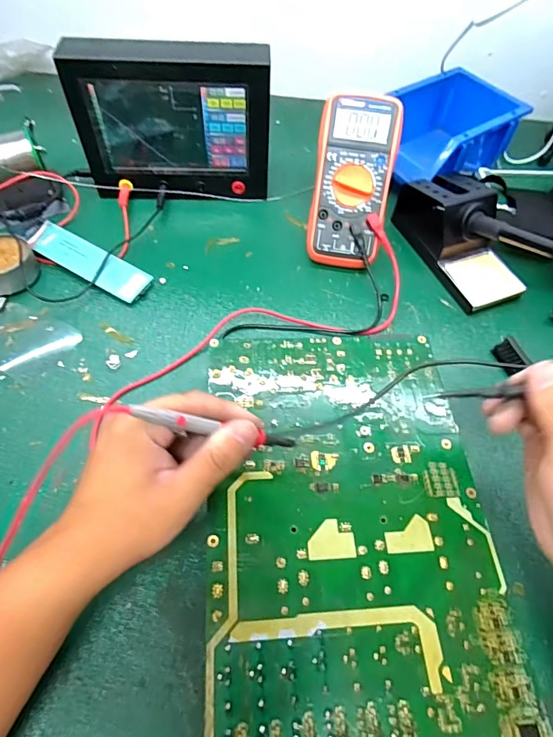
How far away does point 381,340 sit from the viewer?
0.395m

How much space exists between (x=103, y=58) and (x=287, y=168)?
247mm

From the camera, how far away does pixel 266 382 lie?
367 mm

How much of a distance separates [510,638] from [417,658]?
0.203 feet

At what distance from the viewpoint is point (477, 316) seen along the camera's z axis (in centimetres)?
46.3

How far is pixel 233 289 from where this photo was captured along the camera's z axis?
46.8 cm

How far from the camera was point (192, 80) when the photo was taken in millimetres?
437

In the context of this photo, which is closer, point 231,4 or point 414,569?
point 414,569

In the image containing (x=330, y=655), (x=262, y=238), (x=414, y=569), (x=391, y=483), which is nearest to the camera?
(x=330, y=655)

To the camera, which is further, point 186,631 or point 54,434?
point 54,434

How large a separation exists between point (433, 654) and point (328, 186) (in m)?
0.416

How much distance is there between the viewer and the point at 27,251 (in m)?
0.438

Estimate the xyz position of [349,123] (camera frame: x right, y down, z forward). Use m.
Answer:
(0.076, -0.255, 0.459)

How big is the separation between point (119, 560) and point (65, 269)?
13.12 inches

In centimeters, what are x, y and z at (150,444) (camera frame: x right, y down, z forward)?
(-7.1, 4.3, 24.7)

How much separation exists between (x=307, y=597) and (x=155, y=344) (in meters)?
0.261

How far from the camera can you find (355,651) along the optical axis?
0.269 metres

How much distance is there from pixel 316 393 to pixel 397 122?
0.993 ft

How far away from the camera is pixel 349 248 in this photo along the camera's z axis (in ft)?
1.544

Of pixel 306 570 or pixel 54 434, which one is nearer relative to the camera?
pixel 306 570

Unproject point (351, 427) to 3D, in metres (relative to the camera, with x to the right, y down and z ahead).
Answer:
(0.059, 0.047, 0.348)

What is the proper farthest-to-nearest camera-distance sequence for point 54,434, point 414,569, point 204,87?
point 204,87
point 54,434
point 414,569

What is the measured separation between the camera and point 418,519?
31.3cm
